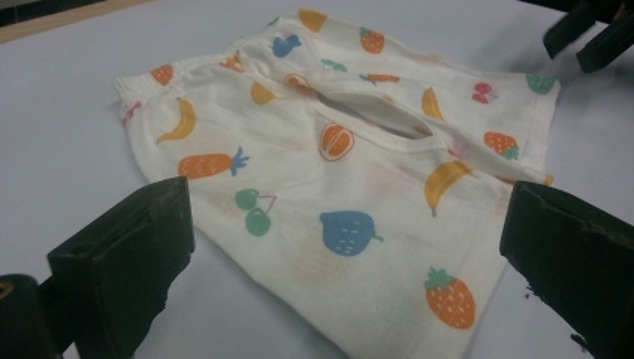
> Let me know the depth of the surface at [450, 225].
approx. 18.6 centimetres
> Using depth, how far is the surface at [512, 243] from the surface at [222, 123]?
approx. 19.7 centimetres
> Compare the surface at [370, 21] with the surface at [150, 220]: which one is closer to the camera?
the surface at [150, 220]
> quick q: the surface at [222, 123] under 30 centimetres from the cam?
yep
